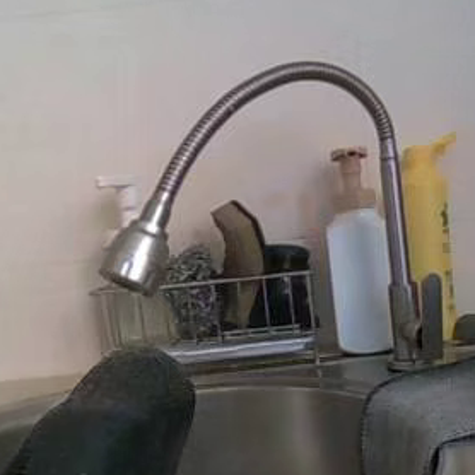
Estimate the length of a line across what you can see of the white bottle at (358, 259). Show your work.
True size: about 19.3 cm
Endpoints: (347, 150), (368, 352)
Size in pixels = sqrt((368 - 347)^2 + (352 - 150)^2) = 203 px
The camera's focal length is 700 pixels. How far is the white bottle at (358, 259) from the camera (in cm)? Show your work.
Depth = focal length * true size / size in pixels = 700 * 19.3 / 203 = 66.6 cm
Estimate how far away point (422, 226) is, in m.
0.665
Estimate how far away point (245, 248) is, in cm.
63.9
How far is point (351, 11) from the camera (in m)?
0.684
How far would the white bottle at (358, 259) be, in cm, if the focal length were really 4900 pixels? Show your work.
Depth = focal length * true size / size in pixels = 4900 * 19.3 / 203 = 465.9 cm
